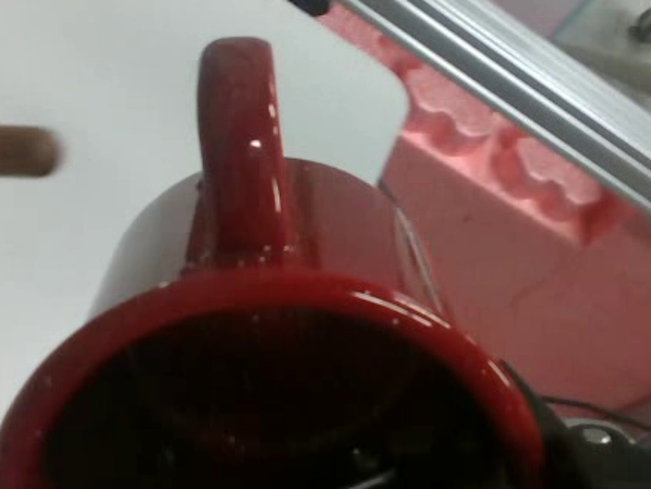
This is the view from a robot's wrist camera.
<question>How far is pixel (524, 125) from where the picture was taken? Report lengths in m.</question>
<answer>It's 0.902 m away.</answer>
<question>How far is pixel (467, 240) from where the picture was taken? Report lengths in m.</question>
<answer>It's 1.128 m away.</answer>
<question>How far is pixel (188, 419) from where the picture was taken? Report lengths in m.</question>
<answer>It's 0.189 m away.</answer>
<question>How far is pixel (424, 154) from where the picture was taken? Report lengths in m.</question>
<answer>It's 1.032 m away.</answer>
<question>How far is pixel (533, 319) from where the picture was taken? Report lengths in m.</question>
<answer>It's 1.211 m away.</answer>
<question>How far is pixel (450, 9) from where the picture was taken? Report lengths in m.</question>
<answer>It's 0.844 m away.</answer>
